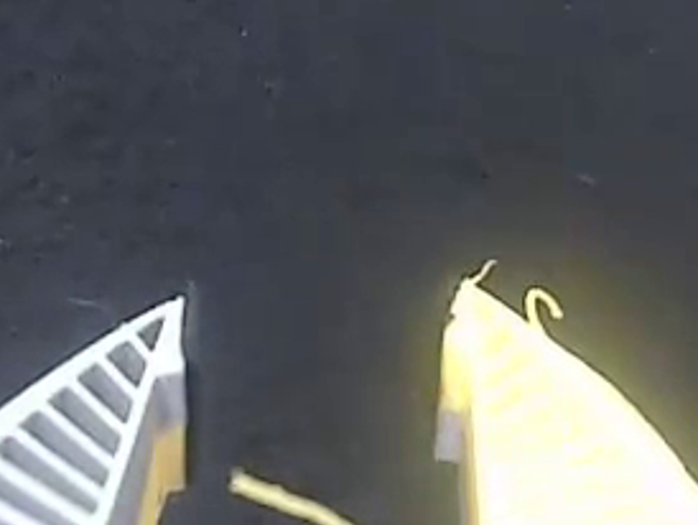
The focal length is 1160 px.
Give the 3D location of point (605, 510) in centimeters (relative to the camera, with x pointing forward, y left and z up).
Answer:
(9.9, -2.1, -2.0)

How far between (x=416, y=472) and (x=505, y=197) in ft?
0.249

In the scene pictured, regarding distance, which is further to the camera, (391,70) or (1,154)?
(391,70)

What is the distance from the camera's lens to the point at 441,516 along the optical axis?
0.234 metres

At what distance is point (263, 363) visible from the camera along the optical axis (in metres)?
0.237

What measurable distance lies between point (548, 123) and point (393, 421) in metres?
0.097

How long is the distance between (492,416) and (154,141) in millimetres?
157

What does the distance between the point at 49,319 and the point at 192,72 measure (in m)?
0.071

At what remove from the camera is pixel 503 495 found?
10.2cm

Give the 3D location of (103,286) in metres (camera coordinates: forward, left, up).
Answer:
(0.233, 0.050, -0.005)

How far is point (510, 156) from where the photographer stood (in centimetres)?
28.6

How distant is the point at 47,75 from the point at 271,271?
0.218ft

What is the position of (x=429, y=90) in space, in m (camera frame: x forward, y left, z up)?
(0.287, -0.020, 0.043)

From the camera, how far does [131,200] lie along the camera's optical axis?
244 mm

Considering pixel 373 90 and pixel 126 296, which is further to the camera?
pixel 373 90

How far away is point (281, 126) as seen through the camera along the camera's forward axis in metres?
0.267

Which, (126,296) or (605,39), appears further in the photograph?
(605,39)

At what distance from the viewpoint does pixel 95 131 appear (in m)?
0.249

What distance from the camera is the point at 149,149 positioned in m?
0.252

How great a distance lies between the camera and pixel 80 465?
10.4cm

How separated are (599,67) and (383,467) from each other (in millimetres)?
136
